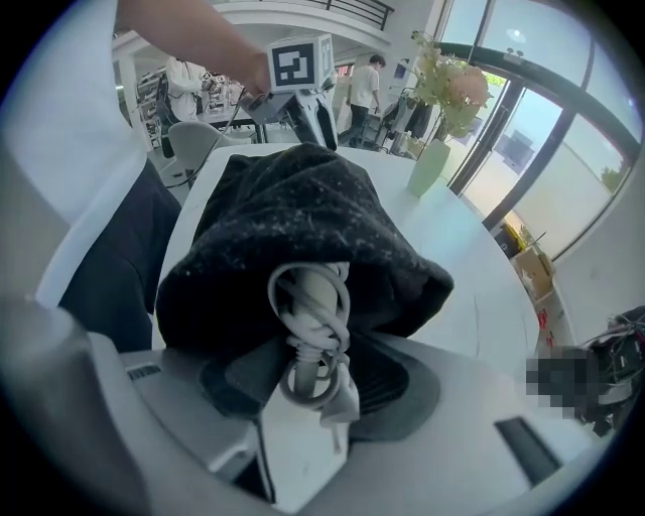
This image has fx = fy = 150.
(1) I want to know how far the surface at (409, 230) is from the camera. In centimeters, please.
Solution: 22.2
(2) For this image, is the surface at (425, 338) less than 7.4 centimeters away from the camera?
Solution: no
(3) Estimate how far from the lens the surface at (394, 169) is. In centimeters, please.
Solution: 37.3
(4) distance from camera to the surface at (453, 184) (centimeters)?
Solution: 198.9
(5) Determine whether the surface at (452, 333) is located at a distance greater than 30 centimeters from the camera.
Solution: no
